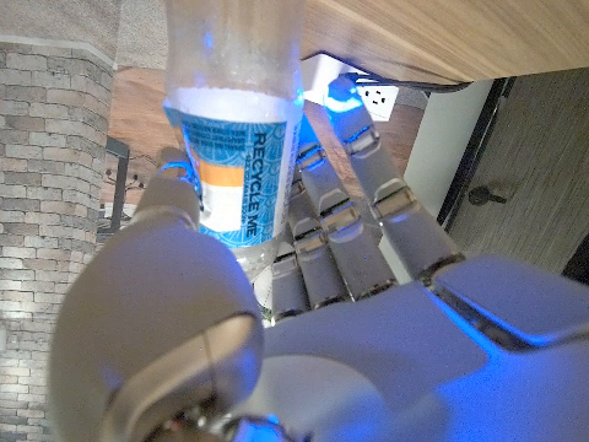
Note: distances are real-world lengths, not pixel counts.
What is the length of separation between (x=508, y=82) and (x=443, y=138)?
326mm

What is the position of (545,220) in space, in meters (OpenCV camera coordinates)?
(0.998, 0.003, 1.230)

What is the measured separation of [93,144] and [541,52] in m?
0.53

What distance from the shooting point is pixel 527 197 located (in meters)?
1.29

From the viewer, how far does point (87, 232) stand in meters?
0.42

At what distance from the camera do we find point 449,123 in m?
1.52

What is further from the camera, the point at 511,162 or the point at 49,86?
the point at 511,162

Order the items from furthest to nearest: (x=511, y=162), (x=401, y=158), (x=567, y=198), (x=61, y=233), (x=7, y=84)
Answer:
(x=511, y=162) > (x=567, y=198) > (x=401, y=158) > (x=61, y=233) > (x=7, y=84)

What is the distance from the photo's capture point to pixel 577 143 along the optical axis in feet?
3.90

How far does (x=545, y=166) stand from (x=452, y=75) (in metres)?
1.22

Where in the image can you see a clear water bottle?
(232, 146)

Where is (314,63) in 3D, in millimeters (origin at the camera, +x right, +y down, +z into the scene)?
(25, -201, 395)

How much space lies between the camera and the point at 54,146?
0.37 metres

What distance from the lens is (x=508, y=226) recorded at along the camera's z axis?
1335 mm

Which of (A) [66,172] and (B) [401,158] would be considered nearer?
(A) [66,172]

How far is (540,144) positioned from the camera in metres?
1.28

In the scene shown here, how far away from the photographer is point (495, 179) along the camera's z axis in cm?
140.8

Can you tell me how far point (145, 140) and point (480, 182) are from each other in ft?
5.06
